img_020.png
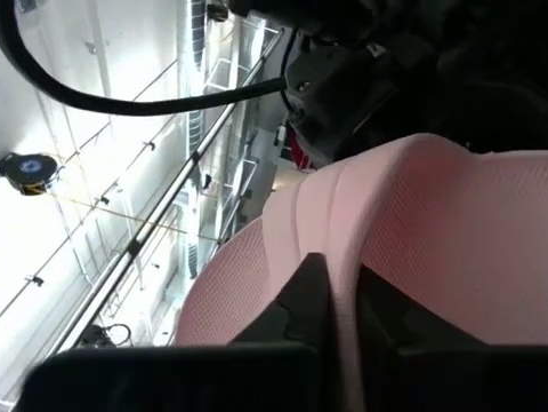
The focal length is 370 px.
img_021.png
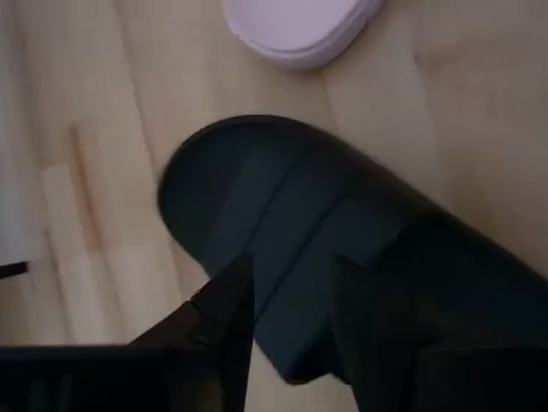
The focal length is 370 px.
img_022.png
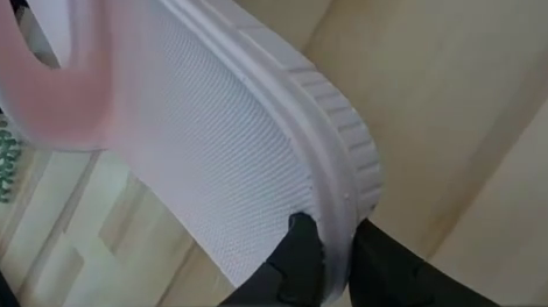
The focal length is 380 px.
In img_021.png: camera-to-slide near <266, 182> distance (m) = 0.19
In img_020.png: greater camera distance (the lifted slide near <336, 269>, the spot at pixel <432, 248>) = spot at pixel <432, 248>
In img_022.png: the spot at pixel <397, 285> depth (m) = 0.06
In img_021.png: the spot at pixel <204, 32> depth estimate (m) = 0.25
